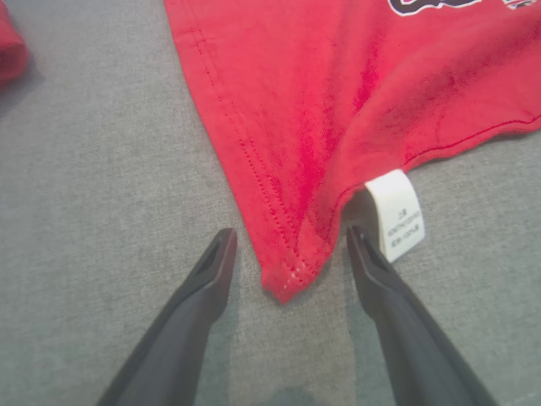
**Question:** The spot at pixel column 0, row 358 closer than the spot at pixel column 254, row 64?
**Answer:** yes

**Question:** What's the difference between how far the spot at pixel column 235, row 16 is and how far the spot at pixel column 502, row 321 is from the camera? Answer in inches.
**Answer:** 3.3 inches

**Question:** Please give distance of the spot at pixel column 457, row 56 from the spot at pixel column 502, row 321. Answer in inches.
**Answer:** 4.8 inches

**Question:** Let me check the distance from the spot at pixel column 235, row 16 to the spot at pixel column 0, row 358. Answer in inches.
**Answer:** 8.4 inches

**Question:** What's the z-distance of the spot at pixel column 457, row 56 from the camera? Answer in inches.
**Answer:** 5.0 inches

